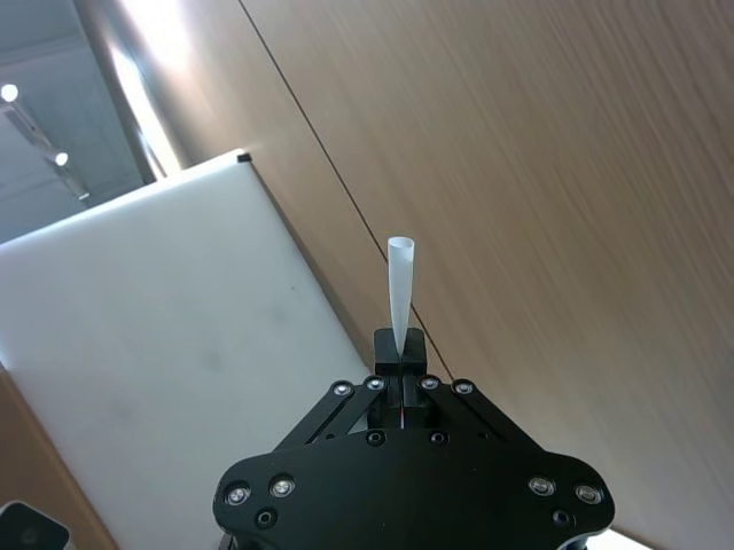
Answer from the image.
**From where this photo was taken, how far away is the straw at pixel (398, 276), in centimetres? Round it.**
16 centimetres

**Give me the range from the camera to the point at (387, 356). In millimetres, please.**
165 millimetres

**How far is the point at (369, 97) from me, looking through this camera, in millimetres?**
461 millimetres

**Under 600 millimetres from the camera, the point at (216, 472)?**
no

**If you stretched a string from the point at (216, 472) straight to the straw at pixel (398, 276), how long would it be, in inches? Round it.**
35 inches

